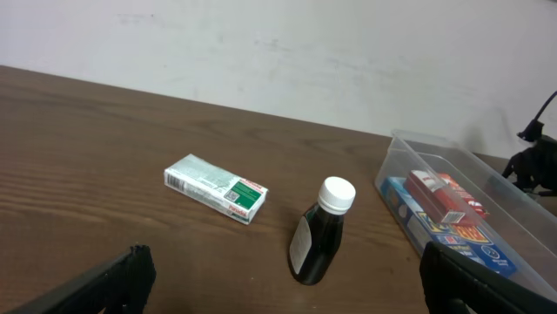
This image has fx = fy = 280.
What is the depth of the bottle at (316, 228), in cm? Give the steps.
Physical size ~ 4.4 cm
Opposite edges: (299, 221), (341, 239)
Size in the image = sqrt((341 - 299)**2 + (239 - 221)**2) = 46 px
Depth = focal length * physical size / size in the image = 280 * 4.4 / 46 = 26.8 cm
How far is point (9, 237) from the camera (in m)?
0.255
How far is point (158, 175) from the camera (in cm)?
37.3
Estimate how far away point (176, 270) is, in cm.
26.7
